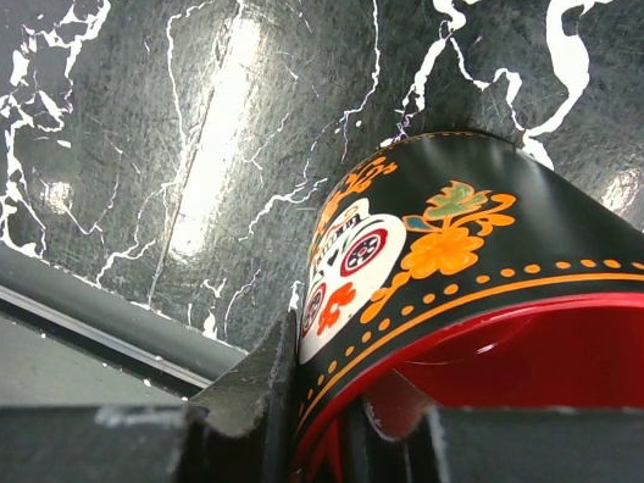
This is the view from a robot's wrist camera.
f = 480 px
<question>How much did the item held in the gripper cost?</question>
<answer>Can't tell from the photo</answer>
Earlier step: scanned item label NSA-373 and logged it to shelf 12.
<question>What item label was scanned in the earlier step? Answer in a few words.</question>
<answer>NSA-373</answer>
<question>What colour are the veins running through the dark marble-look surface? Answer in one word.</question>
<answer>White</answer>
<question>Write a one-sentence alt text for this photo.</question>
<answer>A gripper holds a black cup-like item with a red interior, decorated with a skull and orange flowers, over a dark marble-look surface.</answer>
<question>Give the depth of the surface at x=383, y=148 relative to the camera.</question>
<answer>7.6 inches</answer>
<question>Could you check which is nearer to the camera, the surface at x=411, y=323 or the surface at x=20, y=238?</question>
<answer>The surface at x=411, y=323</answer>
<question>Out of the surface at x=205, y=87 and the black mug at x=477, y=248, which one is the farther away?</question>
<answer>The surface at x=205, y=87</answer>
